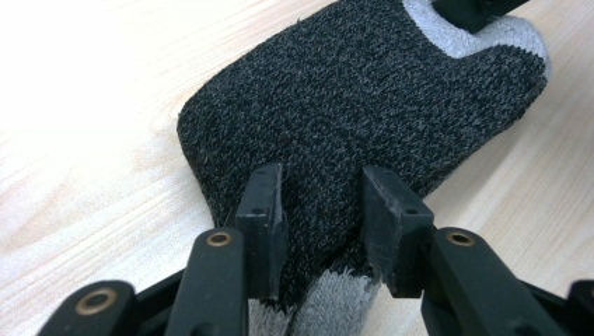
[request] Find the depth of pixel 548,156. Give it in cm. Round it.
[reply] 17
[request] How far off is the dark knit at 364,105 from whoever took this picture in cm? Round it. Don't guess: give 'N/A' if it isn't shown.
[reply] 11
